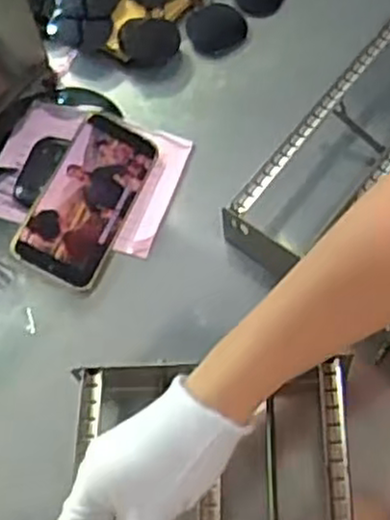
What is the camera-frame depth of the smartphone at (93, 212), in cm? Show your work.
Opposite edges: (124, 124), (47, 275)
True size across the line of sight ~ 15.2 cm
Apparent size = sqrt((124 - 47)**2 + (275 - 124)**2) = 169 px
Focal length ~ 730 px
Depth = focal length * true size / apparent size = 730 * 15.2 / 169 = 65.7 cm
